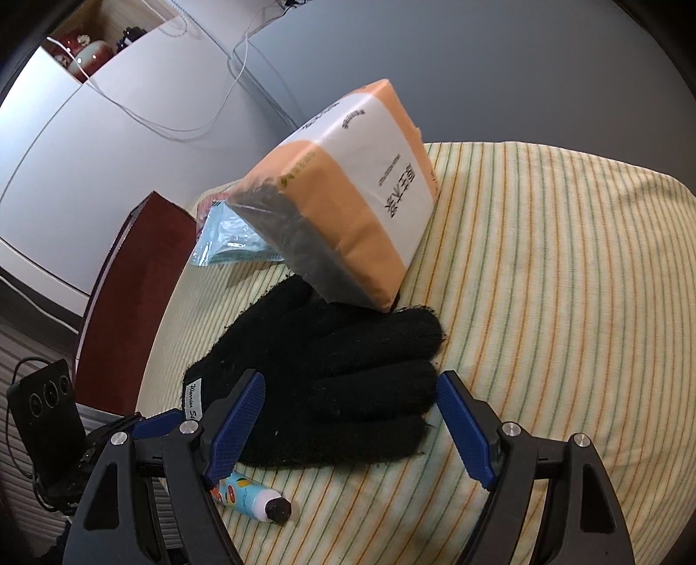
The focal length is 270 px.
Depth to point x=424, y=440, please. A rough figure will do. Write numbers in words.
one hundred twenty-one millimetres

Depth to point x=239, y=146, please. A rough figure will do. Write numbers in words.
five hundred thirty-six millimetres

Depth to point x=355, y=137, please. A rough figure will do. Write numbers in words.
one hundred six millimetres

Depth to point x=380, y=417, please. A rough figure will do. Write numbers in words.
one hundred twenty-six millimetres

